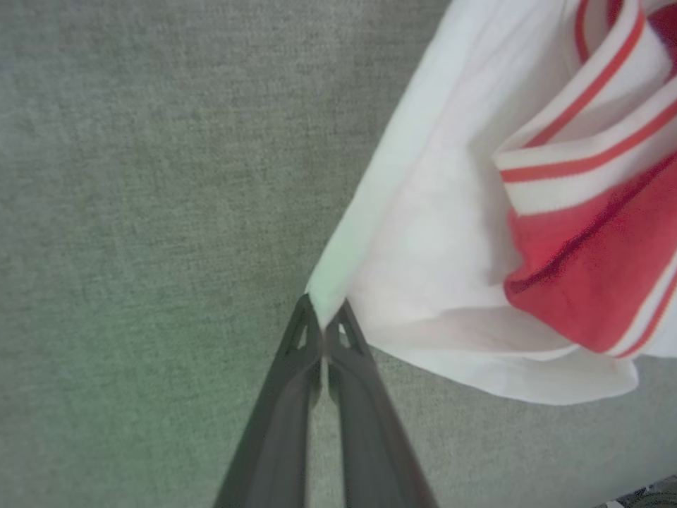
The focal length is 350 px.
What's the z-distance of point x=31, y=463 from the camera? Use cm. 11.9 cm.
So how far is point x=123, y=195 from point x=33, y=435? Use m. 0.094 m.
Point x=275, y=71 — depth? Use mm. 108 mm.
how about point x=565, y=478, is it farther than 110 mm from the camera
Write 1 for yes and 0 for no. 1
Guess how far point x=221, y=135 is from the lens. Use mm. 108 mm.
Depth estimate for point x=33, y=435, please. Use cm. 11.7 cm.
